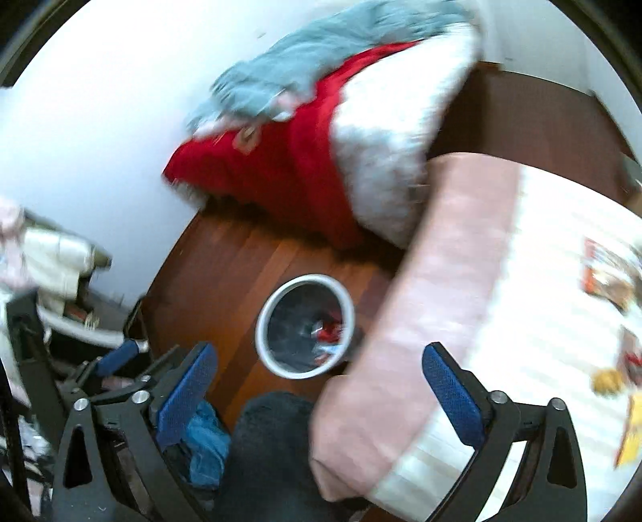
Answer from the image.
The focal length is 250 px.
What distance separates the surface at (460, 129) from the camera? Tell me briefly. Close to 0.983 metres.
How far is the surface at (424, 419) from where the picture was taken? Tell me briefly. Approximately 0.219 metres.
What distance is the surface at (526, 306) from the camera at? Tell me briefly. The camera is 0.218 metres from the surface at (526, 306).
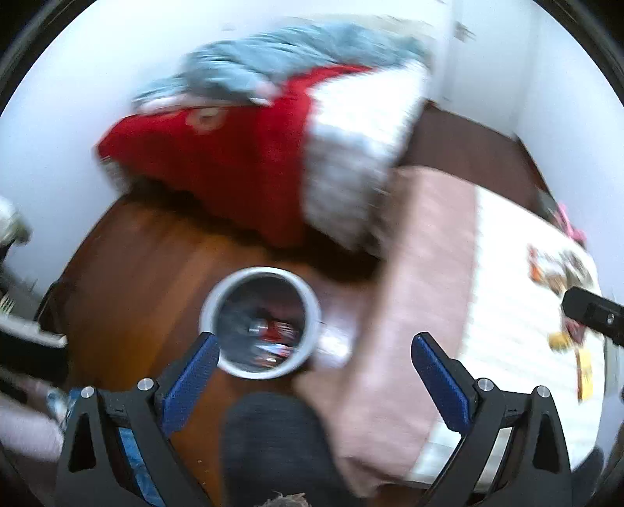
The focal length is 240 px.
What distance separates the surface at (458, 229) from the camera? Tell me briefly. Close to 0.366 metres.
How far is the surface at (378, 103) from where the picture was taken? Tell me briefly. Approximately 0.595 metres.
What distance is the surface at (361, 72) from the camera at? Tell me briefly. The camera is 0.902 metres from the surface at (361, 72).
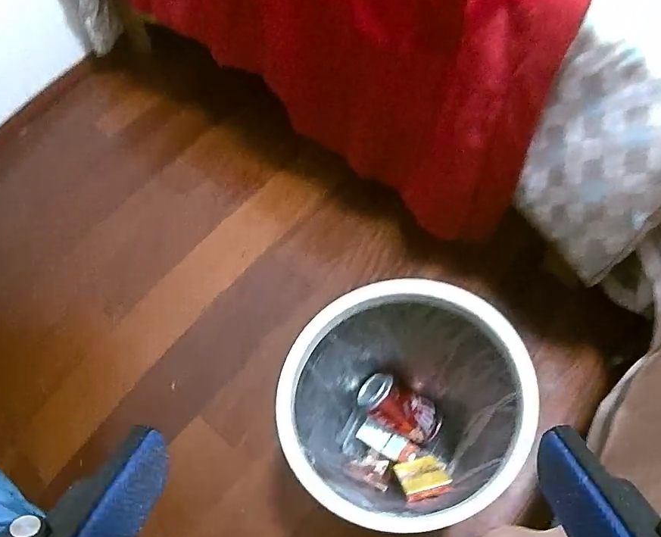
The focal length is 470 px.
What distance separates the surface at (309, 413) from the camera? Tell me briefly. Close to 0.470 metres.
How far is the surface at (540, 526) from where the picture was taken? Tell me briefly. Approximately 0.543 metres.
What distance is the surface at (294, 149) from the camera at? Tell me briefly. The camera is 0.953 metres from the surface at (294, 149).
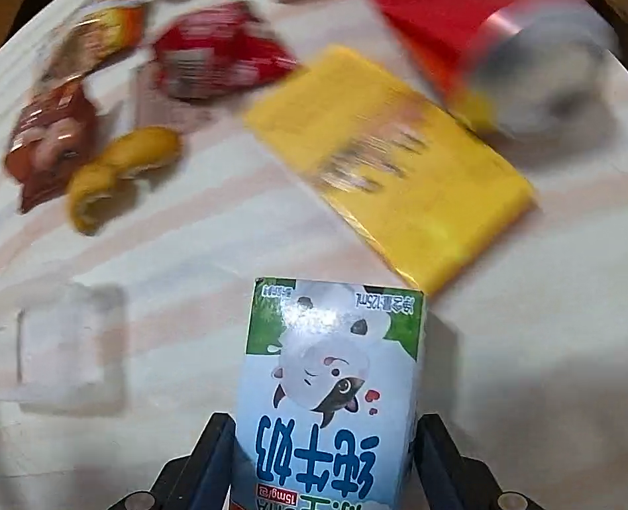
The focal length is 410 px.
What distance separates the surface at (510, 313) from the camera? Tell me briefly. Close to 0.120 metres.
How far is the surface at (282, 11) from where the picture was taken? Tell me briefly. Approximately 0.189 metres.
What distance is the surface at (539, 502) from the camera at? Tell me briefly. The camera is 0.099 metres from the surface at (539, 502).
